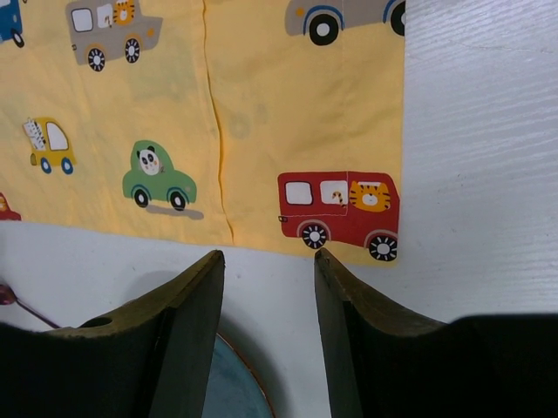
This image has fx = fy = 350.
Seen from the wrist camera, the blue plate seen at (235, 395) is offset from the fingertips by 1.4 inches left.
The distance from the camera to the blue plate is 11.9 inches.
